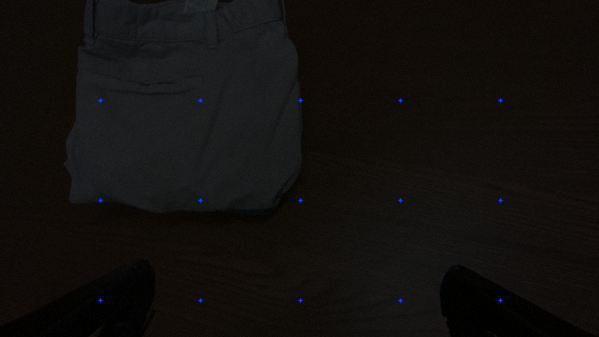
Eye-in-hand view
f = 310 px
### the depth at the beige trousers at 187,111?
32.8 cm

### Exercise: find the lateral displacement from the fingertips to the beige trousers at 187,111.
12.2 cm to the left

